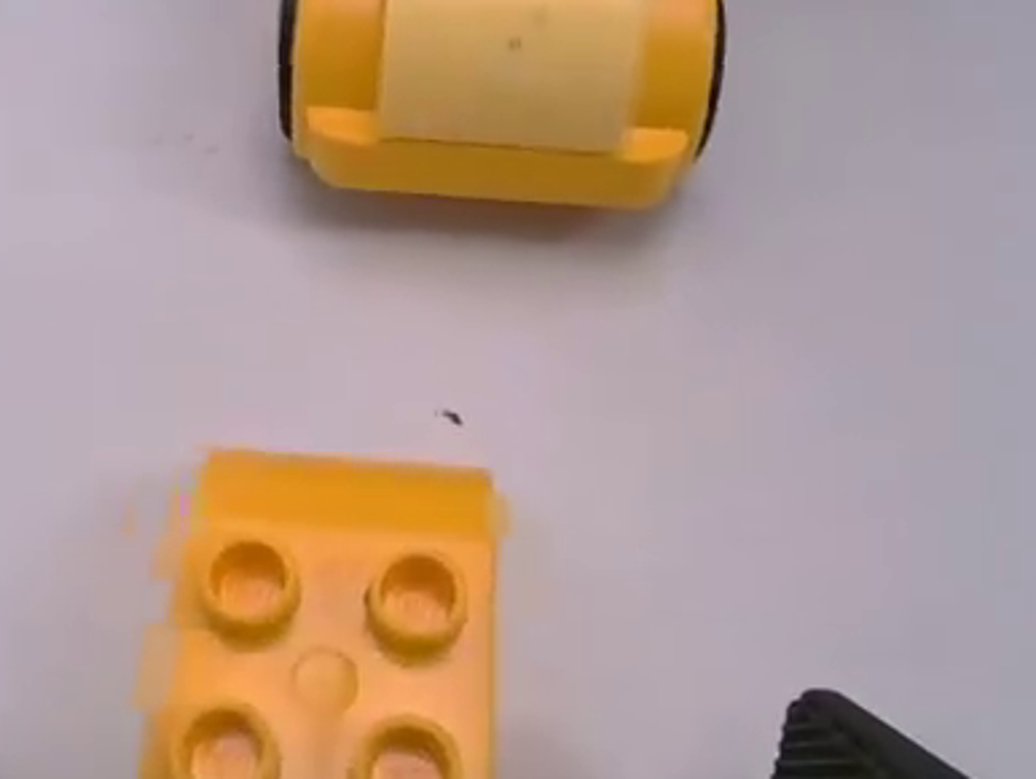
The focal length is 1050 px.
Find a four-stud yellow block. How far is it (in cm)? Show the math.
Pixel: (320, 729)
Edge pixels: (149, 728), (494, 744)
Apparent span = √((494 - 149)² + (744 - 728)²) = 345 px
Actual span ≈ 3.0 cm
Distance from the camera = focal length × actual span / apparent span = 1050 × 3.0 / 345 = 9.1 cm
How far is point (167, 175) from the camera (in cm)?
16.0
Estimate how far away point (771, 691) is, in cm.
12.0
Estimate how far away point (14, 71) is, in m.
0.172
